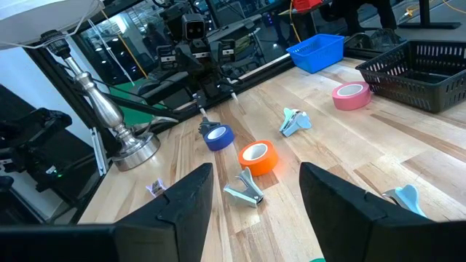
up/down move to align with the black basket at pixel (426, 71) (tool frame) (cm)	up 1.1
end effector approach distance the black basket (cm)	31.6
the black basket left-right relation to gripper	right
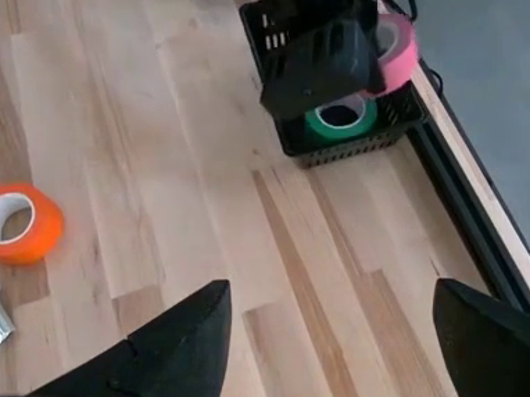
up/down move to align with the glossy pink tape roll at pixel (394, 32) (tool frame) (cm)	up 6.8
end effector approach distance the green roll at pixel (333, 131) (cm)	27.6
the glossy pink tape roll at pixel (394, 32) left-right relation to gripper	right
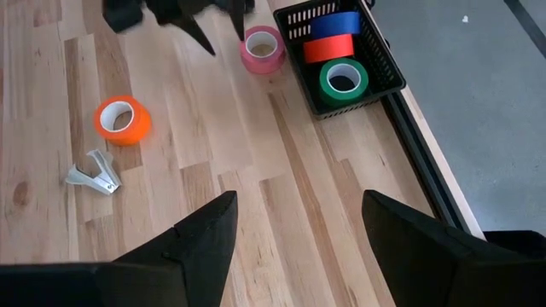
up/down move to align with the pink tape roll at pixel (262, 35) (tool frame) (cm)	up 7.5
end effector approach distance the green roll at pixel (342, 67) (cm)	27.4
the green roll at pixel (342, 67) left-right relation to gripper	right
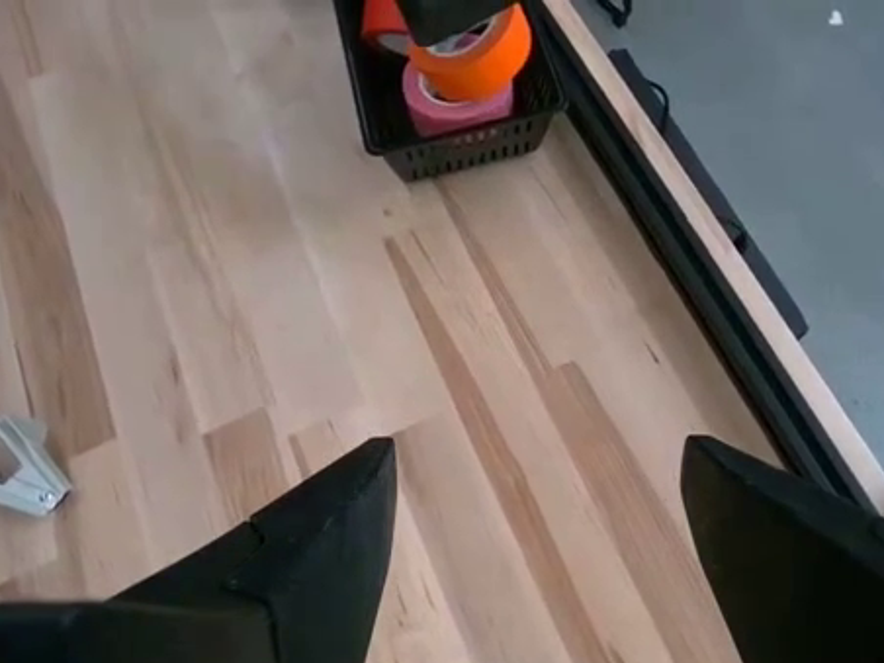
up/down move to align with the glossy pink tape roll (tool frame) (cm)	up 5.5
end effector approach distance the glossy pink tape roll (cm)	27.3
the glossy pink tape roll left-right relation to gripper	left
